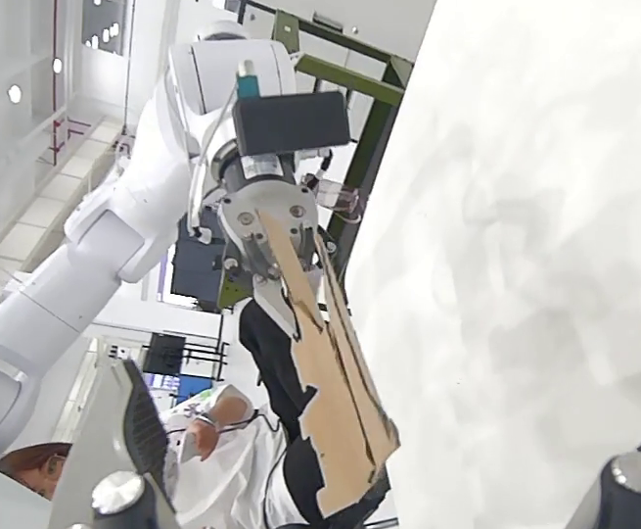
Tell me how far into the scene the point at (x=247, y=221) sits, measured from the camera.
I'd estimate 36.7 cm.
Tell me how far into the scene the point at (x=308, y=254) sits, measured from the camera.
I'd estimate 36.9 cm.
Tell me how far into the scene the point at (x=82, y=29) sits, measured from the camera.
I'd estimate 700.8 cm.
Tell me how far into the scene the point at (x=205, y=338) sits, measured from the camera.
I'd estimate 584.3 cm.
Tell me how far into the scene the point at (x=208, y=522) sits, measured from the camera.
I'd estimate 101.3 cm.
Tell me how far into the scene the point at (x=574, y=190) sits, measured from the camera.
I'd estimate 31.3 cm.
